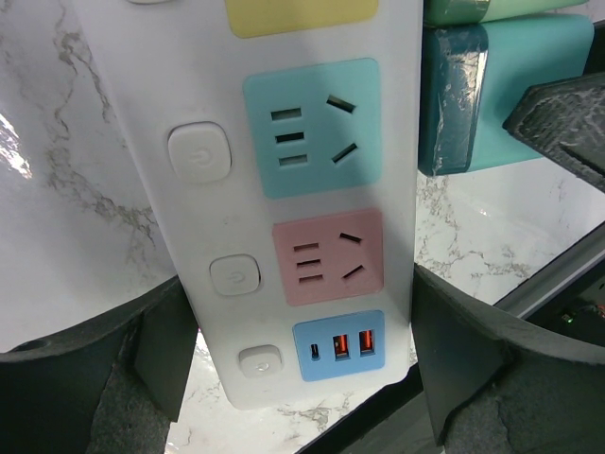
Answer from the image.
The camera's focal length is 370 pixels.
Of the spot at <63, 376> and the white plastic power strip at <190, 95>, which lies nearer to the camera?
Looks like the spot at <63, 376>.
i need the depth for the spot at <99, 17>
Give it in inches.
It's roughly 3.1 in from the lens.
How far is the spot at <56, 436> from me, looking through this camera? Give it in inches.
2.6 in or so.
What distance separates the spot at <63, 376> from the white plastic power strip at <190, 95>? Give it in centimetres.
Approximately 6.4 cm.
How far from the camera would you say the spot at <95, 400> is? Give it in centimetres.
Looks like 7.3 cm.
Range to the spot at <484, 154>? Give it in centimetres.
10.9 cm from the camera.
